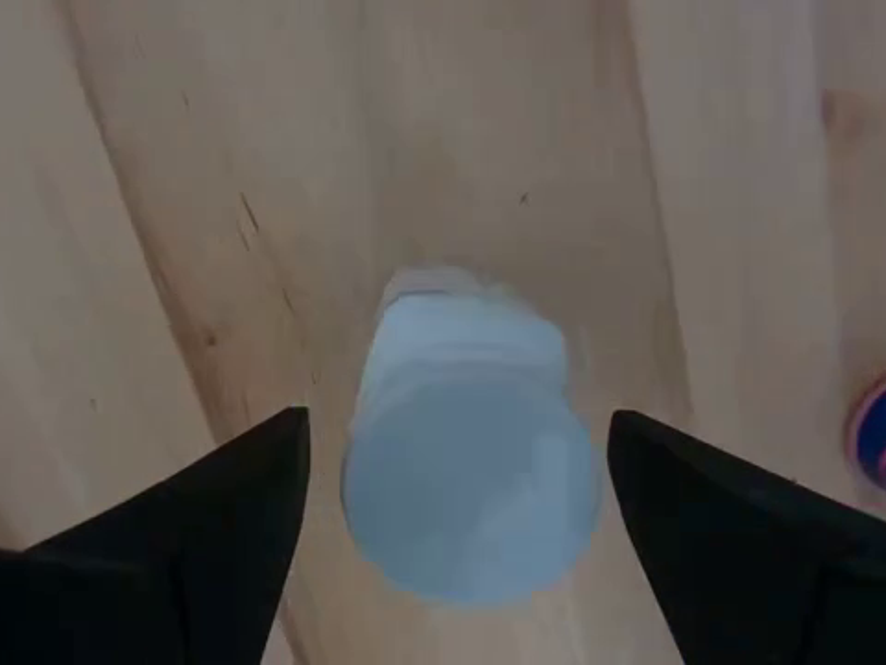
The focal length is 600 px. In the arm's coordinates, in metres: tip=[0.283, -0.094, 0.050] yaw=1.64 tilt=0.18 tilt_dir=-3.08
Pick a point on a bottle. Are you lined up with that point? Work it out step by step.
Bottle: at (473, 470)
Spot straight below the gripper: (472, 441)
Offset right in the image: about -0.002 m
Offset up in the image: about 0.002 m
Image right, in the arm's axes = (cos(yaw), sin(yaw)) = (cos(1.64), sin(1.64)) = (-0.069, 0.998)
Image up, in the arm's axes = (-sin(yaw), cos(yaw)) = (-0.998, -0.069)
Move = offset right * image right + offset up * image up = -0.002 * (-0.069, 0.998) + 0.002 * (-0.998, -0.069) = (-0.002, -0.002) m
New position = tip + move = (0.283, -0.094) + (-0.002, -0.002) = (0.281, -0.096) m
Distance to move = sqrt((-0.002)^2 + (-0.002)^2) = 0.003 m
Lined up (within 0.02 m)? 0.003 < 0.02, so yes
